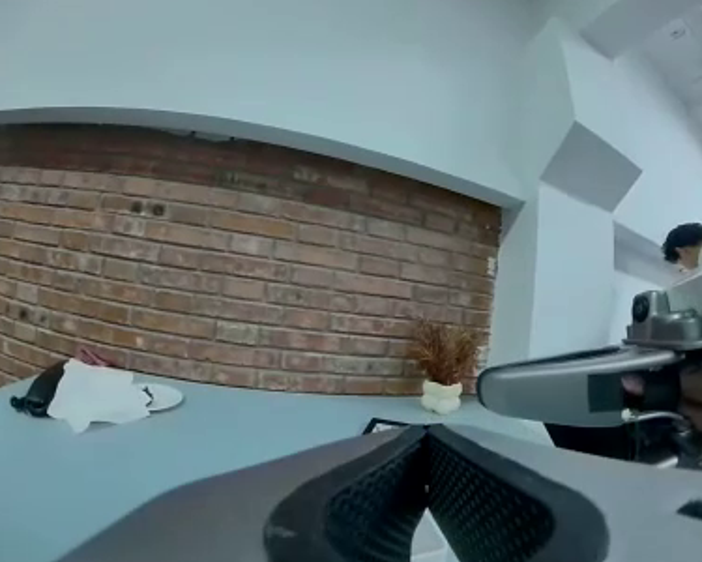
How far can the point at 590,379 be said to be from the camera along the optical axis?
9.8 centimetres

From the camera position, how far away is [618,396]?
3.43 inches

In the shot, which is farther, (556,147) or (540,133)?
(540,133)

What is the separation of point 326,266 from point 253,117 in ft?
1.453

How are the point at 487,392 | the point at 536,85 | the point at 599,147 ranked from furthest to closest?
the point at 536,85
the point at 599,147
the point at 487,392

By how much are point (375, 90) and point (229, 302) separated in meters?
0.716

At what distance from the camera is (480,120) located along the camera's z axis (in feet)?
2.571

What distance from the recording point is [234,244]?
78.9 centimetres

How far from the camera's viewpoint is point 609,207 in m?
0.765

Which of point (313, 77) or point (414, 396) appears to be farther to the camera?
point (414, 396)

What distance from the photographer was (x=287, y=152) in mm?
824

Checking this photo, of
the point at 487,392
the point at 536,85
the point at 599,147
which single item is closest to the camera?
the point at 487,392

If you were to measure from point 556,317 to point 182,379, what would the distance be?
1.109m

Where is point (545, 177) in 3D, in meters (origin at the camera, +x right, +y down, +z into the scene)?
(0.606, -0.346, 0.737)

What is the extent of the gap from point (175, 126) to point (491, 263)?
1081 mm

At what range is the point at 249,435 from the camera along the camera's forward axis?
499mm

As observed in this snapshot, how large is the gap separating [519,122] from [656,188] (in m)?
1.040

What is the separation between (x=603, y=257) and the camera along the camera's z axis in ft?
2.469

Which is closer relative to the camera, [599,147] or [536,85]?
[599,147]

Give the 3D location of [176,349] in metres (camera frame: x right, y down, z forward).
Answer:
(-0.483, 0.181, 0.744)

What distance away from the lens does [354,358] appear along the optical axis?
2.674ft

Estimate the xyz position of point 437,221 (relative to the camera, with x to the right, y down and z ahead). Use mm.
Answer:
(276, -197, 884)

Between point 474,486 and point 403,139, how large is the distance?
2.677 feet
